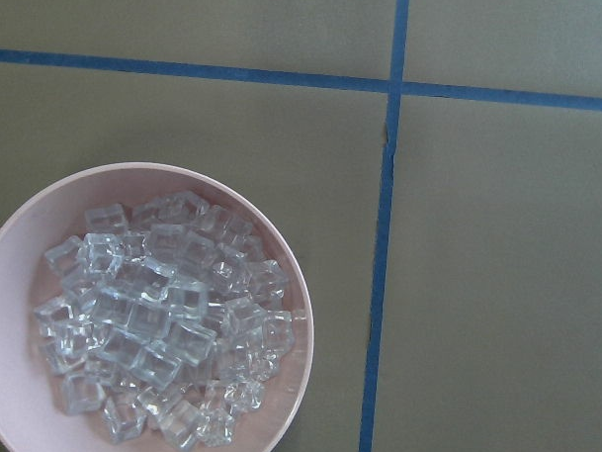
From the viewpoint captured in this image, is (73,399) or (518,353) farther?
(518,353)

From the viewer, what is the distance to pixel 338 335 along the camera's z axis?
36.2cm

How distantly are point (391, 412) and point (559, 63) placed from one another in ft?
1.009

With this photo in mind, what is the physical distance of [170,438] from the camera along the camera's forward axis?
0.309 meters

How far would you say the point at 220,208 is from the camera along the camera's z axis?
30.1cm

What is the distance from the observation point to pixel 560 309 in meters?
0.363

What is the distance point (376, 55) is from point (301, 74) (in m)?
0.061

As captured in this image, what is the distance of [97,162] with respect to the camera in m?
0.362

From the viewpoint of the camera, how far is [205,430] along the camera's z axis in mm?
304

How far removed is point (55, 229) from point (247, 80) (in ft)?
0.585

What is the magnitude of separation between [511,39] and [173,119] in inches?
10.85

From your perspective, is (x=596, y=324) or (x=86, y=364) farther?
(x=596, y=324)

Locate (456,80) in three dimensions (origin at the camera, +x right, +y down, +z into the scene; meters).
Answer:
(0.123, -0.115, 0.362)

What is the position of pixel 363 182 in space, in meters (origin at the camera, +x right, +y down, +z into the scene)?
(0.049, -0.035, 0.362)

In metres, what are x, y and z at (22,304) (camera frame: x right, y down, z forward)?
(-0.185, 0.052, 0.302)

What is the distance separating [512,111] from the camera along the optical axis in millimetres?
362

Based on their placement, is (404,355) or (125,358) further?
(404,355)

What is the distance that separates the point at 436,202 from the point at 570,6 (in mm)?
190

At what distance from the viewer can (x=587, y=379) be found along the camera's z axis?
14.31 inches

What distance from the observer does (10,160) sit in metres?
0.362

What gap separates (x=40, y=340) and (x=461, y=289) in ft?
1.022
